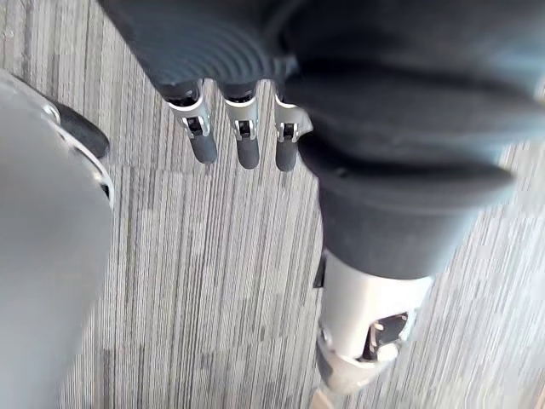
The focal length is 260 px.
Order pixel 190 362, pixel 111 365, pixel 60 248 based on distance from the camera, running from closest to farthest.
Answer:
pixel 60 248 → pixel 111 365 → pixel 190 362

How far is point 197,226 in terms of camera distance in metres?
0.580

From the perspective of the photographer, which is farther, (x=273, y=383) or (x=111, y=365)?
(x=273, y=383)

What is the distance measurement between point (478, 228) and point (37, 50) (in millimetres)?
1552

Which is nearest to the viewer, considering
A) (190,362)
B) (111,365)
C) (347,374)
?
(347,374)

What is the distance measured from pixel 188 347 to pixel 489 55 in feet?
2.463

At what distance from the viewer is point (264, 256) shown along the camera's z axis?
0.680 meters

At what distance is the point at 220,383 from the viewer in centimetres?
71.7

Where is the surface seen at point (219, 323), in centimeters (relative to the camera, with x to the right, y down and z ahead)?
(-15.9, 28.4, 66.9)

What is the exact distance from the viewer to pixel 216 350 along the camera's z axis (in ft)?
2.247

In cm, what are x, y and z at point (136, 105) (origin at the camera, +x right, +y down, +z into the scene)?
(-26.5, -19.9, 47.6)

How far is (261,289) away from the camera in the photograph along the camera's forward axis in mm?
704

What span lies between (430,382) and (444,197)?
1709 mm

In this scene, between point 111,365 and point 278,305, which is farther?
point 278,305

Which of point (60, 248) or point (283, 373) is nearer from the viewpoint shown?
point (60, 248)

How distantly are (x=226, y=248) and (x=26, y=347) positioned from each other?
511mm

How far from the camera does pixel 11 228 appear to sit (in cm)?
11.2

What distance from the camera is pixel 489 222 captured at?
1.230 metres

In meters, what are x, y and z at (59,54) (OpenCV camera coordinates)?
(-0.359, -0.258, 0.415)

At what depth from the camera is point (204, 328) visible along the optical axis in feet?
2.143

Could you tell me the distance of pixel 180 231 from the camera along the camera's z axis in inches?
22.27

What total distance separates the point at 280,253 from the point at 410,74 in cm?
67.7
